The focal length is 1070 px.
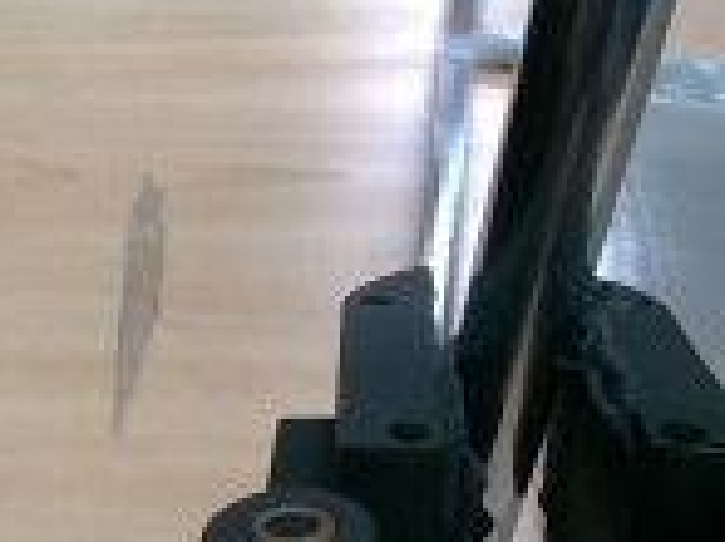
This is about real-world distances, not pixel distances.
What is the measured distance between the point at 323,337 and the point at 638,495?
169 mm

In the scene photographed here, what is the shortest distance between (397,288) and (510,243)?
0.88 inches

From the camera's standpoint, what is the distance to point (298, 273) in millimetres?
261

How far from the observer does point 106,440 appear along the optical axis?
21.3 cm

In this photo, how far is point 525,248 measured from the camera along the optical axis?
0.09m

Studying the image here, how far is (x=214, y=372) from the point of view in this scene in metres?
0.23

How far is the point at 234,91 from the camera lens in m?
0.33

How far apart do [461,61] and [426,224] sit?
94mm

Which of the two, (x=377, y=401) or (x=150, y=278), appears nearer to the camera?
(x=377, y=401)

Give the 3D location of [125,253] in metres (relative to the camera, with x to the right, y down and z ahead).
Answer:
(-0.057, -0.004, 0.262)

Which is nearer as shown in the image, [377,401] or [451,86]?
[377,401]

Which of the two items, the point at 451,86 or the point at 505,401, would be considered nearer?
the point at 505,401

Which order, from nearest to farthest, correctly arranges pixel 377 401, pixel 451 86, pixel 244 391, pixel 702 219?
1. pixel 377 401
2. pixel 244 391
3. pixel 702 219
4. pixel 451 86

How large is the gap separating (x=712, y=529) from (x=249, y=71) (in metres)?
0.28

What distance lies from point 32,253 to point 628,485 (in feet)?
0.68

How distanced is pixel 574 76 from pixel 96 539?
14.4 cm

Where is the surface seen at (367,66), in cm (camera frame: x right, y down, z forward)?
(0.2, -6.5, 34.8)

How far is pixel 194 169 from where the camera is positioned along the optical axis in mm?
294

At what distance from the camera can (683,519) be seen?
0.253ft

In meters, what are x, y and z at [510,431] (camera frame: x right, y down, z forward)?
(0.013, 0.015, 0.096)

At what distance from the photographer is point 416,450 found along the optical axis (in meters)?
0.08

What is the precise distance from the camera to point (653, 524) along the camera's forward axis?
0.254 feet

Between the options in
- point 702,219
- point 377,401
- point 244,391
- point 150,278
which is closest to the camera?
point 377,401
